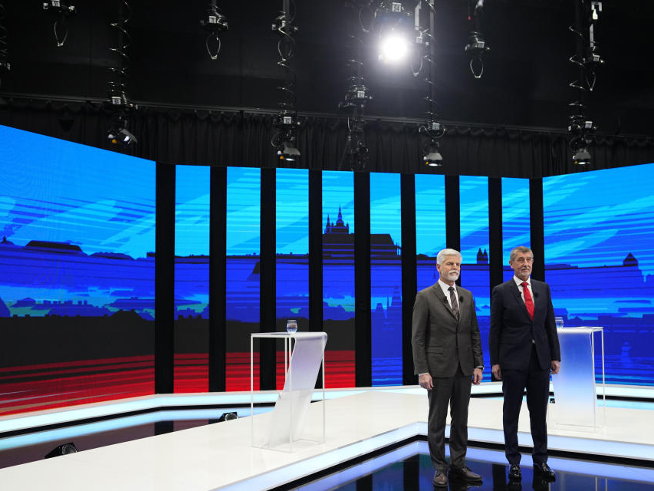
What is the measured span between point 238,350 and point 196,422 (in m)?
1.37

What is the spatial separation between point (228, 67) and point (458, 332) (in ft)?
18.0

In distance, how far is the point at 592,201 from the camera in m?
7.74

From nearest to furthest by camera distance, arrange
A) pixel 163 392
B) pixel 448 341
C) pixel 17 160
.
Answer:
pixel 448 341 < pixel 17 160 < pixel 163 392

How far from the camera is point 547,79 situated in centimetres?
855

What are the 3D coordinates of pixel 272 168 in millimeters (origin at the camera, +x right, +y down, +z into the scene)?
(-715, -1012, 7668)

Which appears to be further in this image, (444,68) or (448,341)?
(444,68)

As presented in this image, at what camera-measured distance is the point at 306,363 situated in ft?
12.9

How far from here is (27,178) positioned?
6.07 meters

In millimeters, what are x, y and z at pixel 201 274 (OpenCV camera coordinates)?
(-1598, 366, 7413)

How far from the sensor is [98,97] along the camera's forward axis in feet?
23.7

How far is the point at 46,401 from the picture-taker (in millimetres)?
6150

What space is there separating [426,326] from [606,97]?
22.1 ft

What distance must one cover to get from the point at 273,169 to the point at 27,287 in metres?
3.24

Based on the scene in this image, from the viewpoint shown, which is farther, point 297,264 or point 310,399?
point 297,264

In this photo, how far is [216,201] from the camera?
7.56 meters

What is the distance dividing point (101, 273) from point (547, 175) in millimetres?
6312

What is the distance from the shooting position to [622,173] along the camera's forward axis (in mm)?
7557

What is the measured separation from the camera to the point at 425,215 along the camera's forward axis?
26.7 feet

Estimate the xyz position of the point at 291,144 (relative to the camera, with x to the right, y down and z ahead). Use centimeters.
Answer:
(-39, -111, 641)

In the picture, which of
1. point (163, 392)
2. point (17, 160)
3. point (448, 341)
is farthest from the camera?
point (163, 392)

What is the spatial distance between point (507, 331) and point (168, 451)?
7.84ft

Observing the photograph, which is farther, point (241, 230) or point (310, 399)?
point (241, 230)
